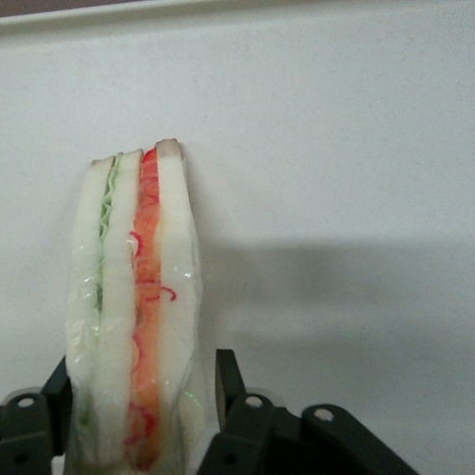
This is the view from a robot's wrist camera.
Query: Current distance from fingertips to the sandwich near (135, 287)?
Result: 4.5 cm away.
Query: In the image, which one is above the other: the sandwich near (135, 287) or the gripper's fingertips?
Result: In the image, the sandwich near (135, 287) is above the gripper's fingertips.
